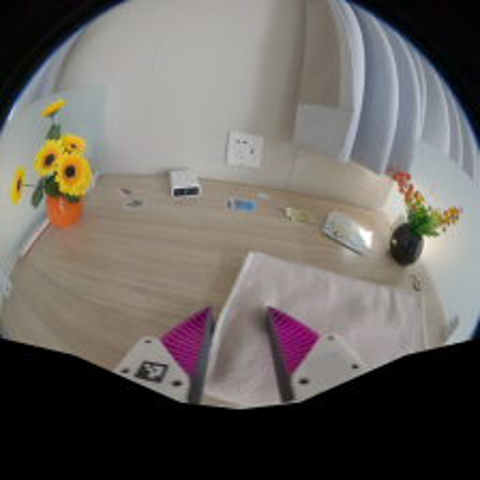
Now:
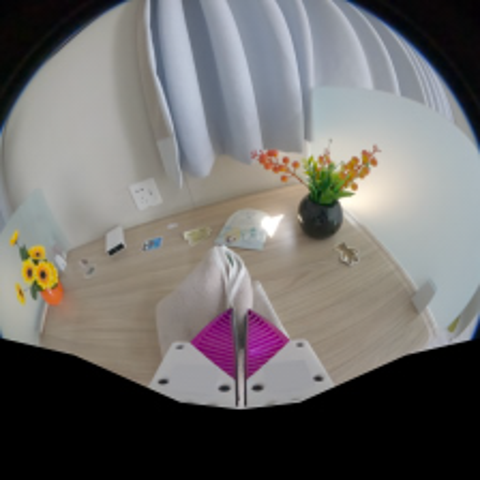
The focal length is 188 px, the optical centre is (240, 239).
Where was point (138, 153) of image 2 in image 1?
[261, 105]
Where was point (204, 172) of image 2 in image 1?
[344, 159]
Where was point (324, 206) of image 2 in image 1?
[417, 238]
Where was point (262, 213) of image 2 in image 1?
[356, 223]
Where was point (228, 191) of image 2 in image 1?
[323, 189]
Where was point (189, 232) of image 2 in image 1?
[290, 210]
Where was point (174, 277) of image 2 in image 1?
[282, 251]
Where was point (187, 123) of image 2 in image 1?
[354, 109]
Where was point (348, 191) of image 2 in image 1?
[437, 232]
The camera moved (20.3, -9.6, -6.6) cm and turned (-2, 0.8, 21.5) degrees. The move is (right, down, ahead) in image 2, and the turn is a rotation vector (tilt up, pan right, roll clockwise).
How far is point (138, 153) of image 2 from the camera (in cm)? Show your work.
Match in image 1: (261, 105)
Lens distortion: too large to triangulate
Estimated depth ≈ 42.3 cm
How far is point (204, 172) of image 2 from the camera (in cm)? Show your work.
Match in image 1: (344, 159)
Lens distortion: too large to triangulate
Estimated depth ≈ 36.6 cm
